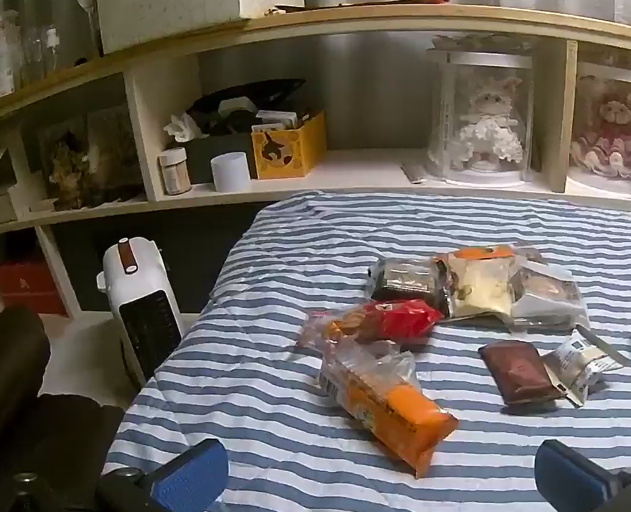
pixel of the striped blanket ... [321, 504]
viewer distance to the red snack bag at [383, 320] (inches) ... 15.8
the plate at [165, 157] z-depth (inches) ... not in this picture
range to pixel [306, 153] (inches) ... 32.7
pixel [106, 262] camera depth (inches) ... 28.8
